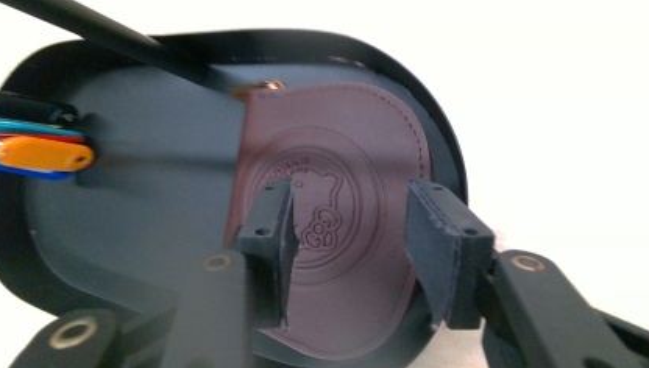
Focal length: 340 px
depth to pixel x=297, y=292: 5 in
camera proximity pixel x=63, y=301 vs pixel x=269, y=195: pixel x=269, y=195
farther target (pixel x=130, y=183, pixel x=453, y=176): pixel x=130, y=183
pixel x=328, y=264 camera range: 5 in
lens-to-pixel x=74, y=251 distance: 9 in
